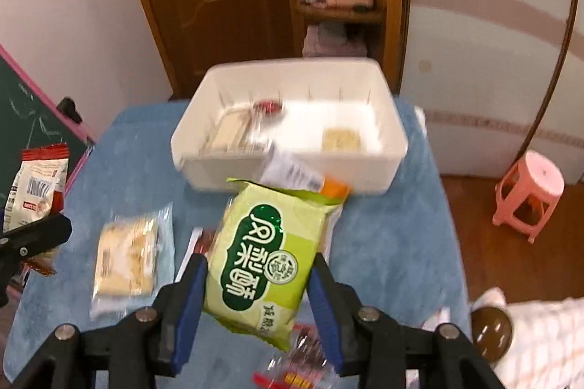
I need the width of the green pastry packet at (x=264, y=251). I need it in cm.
about 4.1 cm
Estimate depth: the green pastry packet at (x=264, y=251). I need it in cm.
about 11.1 cm
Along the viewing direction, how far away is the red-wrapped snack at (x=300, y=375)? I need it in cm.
about 23.3 cm
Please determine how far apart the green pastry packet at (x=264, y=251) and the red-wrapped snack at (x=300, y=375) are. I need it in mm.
about 208 mm
